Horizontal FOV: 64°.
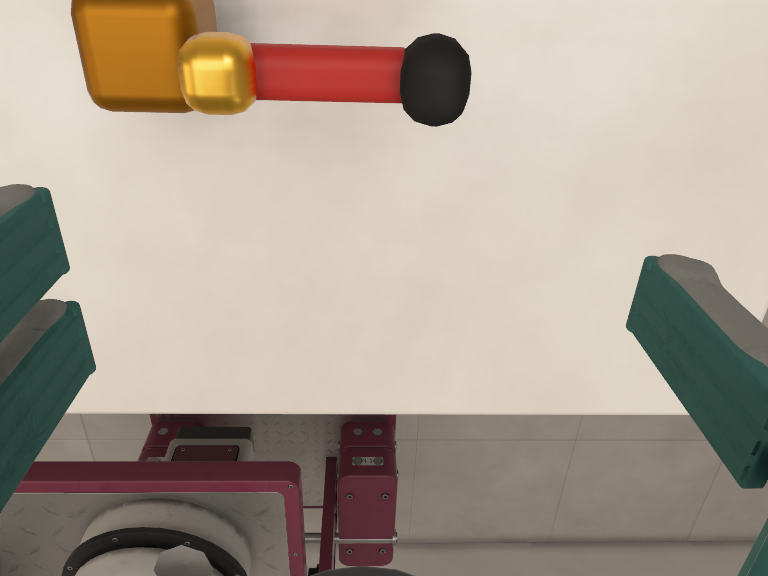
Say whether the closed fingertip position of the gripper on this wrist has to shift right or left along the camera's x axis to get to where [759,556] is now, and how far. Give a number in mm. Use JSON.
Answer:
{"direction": "right", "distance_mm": 47}

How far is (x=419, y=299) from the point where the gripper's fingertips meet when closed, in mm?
280

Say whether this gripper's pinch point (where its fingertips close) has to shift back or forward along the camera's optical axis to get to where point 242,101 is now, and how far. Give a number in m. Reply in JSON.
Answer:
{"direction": "forward", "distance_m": 0.090}

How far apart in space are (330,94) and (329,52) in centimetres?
1.5

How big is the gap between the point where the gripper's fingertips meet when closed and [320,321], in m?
0.289

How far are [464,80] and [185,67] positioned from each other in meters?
0.098

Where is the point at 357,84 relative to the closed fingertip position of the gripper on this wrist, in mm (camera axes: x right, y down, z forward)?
(-5, -75, 95)

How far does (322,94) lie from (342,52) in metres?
0.017

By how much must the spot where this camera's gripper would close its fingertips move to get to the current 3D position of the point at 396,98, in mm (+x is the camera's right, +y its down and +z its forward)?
(10, -72, 99)

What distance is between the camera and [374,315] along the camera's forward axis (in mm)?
417

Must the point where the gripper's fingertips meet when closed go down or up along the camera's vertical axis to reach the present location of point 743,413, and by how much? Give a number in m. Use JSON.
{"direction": "down", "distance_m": 0.020}

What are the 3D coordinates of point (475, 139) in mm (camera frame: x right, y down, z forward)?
(53, -86, 355)

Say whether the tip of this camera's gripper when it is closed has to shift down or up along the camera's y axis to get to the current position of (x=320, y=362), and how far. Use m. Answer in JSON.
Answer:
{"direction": "down", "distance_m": 0.053}

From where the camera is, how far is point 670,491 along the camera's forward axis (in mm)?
1849

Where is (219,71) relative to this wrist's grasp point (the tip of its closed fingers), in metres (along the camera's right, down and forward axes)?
(-0.052, -0.076, 0.081)

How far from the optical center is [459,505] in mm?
1854

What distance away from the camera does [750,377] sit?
0.096m

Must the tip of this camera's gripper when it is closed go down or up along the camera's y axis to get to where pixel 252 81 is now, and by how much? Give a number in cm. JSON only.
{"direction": "up", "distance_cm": 7.5}

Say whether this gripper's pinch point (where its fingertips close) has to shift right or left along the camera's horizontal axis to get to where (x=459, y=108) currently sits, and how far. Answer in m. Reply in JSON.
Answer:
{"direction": "right", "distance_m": 0.033}

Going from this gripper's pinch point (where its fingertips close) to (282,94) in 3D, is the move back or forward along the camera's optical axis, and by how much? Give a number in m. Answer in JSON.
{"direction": "forward", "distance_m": 0.097}
